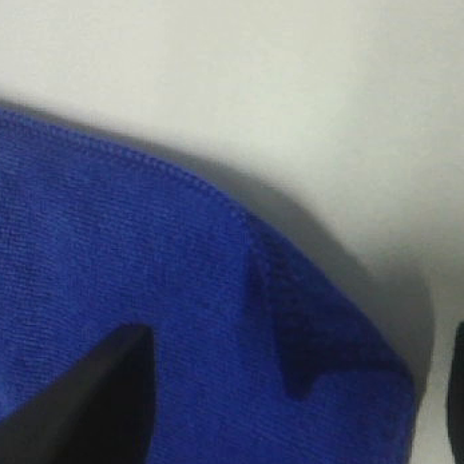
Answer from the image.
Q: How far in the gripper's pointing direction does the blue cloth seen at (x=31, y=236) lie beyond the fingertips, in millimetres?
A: Roughly 51 mm.
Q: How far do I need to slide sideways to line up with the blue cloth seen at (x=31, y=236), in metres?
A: 0.066 m left.
